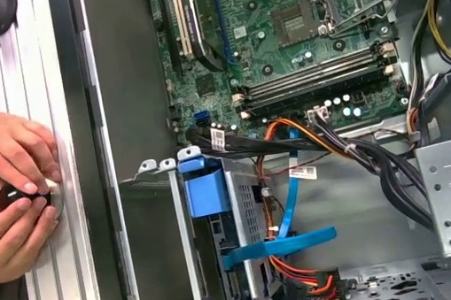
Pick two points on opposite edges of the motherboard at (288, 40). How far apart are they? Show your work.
Actual span: about 25.4 cm
Edges: (160, 55), (394, 29)
Span in pixels = sqrt((394 - 160)^2 + (55 - 29)^2) = 235 px
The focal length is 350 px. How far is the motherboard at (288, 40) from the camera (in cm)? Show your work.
Distance = focal length * actual span / span in pixels = 350 * 25.4 / 235 = 37.8 cm
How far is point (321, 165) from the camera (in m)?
0.369
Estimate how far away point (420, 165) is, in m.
0.192
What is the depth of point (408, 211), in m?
0.227
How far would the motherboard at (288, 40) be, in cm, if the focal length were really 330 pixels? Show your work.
Distance = focal length * actual span / span in pixels = 330 * 25.4 / 235 = 35.7 cm
